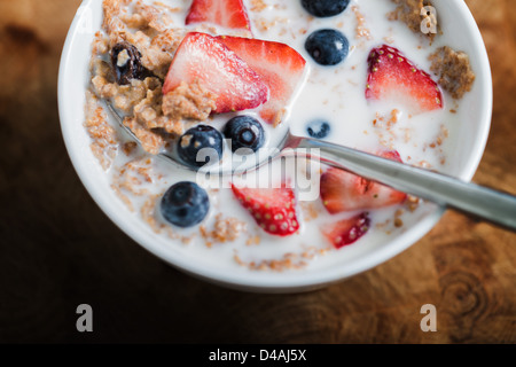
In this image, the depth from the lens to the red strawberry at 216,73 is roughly 26.8 centimetres.
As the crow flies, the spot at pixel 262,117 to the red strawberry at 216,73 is 2.0 centimetres.
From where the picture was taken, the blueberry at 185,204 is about 25.7 centimetres away.
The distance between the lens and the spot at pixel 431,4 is 28.7 centimetres.
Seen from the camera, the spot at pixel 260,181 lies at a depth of 26.9 centimetres.
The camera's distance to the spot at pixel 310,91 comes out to 27.8 centimetres.
